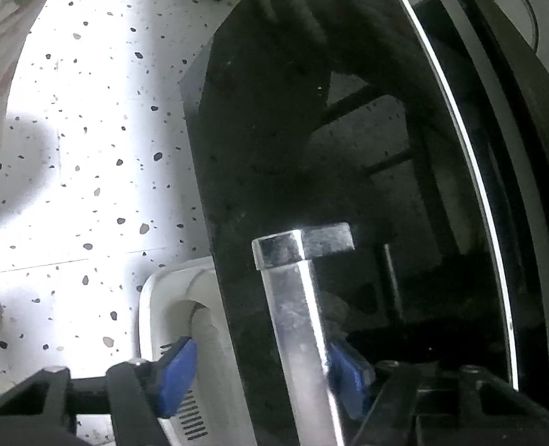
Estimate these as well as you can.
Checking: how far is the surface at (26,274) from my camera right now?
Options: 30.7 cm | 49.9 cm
49.9 cm
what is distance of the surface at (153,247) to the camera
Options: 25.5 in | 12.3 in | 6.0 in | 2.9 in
25.5 in
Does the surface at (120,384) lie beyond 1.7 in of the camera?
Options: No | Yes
Yes
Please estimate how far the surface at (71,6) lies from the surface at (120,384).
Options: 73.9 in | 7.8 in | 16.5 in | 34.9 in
34.9 in
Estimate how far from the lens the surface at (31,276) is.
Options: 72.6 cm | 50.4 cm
50.4 cm
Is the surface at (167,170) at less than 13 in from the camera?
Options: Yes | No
No
